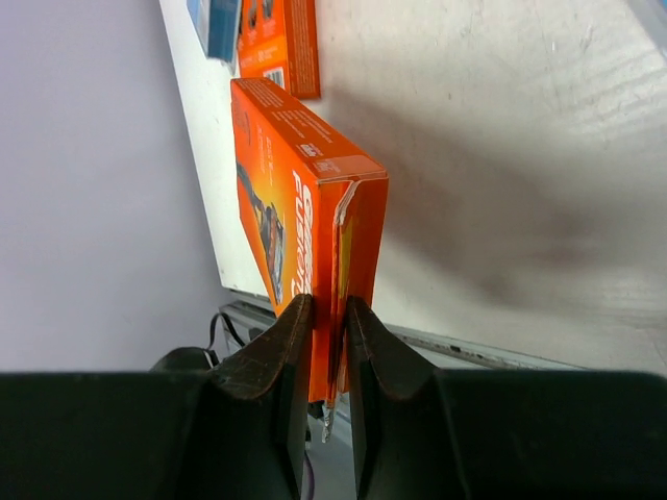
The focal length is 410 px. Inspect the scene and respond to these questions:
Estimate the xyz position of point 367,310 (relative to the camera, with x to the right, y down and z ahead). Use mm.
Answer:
(11, 19, 125)

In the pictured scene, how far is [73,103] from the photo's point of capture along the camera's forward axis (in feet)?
2.144

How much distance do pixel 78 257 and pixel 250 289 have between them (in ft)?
1.025

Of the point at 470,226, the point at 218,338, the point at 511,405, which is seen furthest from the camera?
the point at 218,338

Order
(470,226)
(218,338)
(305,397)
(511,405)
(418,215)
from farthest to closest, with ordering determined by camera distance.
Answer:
(218,338) > (418,215) > (470,226) > (305,397) > (511,405)

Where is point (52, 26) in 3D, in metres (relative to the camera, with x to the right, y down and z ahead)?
(-0.441, -0.352, 0.642)

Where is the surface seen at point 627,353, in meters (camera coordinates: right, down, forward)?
(0.105, 0.037, 0.143)

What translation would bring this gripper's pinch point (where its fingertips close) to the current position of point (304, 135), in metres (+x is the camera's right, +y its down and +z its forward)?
(-0.007, -0.062, 0.006)

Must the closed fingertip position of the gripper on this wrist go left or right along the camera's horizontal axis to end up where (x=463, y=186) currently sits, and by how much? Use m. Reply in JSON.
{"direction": "right", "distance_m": 0.065}

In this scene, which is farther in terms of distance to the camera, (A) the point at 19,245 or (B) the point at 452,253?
(A) the point at 19,245

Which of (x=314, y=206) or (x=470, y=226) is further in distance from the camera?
(x=470, y=226)

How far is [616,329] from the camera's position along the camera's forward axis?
14.4 centimetres

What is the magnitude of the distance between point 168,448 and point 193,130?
69.7cm

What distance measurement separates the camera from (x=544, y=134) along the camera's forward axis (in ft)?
0.501

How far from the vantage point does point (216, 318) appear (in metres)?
0.738

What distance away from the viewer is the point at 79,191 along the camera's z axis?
65.6cm

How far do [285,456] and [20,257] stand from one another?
2.357 ft

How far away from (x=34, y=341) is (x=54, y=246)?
0.486 ft

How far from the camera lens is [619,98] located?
129 millimetres

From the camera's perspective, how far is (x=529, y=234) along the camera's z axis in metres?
0.167

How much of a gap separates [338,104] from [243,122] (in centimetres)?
7.2

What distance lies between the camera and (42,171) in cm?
63.2

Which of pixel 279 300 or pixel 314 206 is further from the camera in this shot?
pixel 279 300

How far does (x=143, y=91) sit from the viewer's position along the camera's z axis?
70.3 cm

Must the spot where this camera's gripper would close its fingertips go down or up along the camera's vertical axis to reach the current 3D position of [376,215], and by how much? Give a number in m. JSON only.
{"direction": "up", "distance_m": 0.029}

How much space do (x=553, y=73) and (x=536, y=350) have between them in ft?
0.366

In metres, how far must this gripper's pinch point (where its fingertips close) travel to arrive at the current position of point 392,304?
0.126
